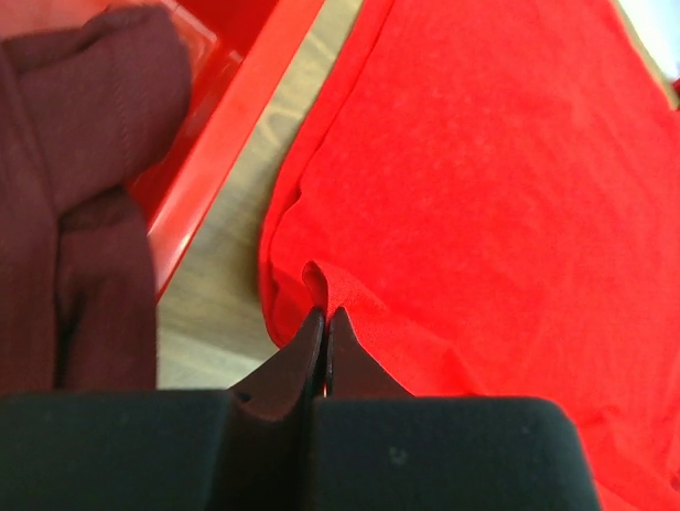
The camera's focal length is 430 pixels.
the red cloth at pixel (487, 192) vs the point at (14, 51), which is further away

The red cloth at pixel (487, 192), by depth.

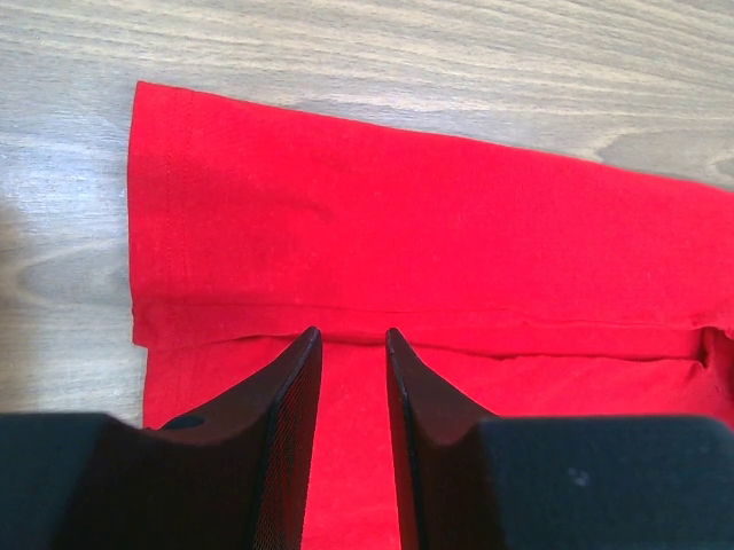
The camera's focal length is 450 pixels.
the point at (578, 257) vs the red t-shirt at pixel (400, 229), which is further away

The point at (578, 257), by depth.

